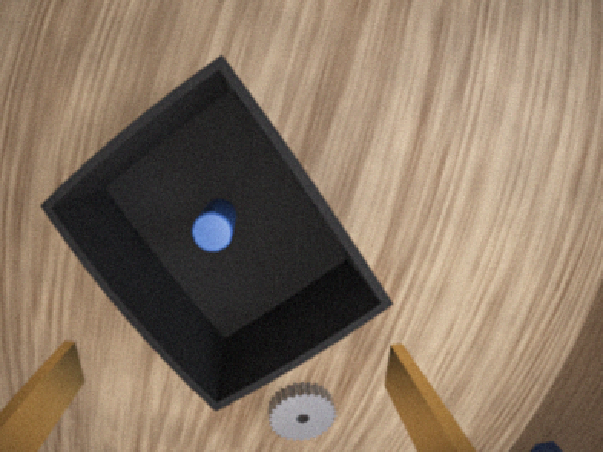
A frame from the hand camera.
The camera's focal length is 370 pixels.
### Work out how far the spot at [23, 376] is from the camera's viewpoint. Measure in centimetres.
25.9 centimetres

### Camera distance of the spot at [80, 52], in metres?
0.207 metres

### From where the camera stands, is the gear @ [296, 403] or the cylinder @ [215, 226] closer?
The cylinder

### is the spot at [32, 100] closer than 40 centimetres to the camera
Yes

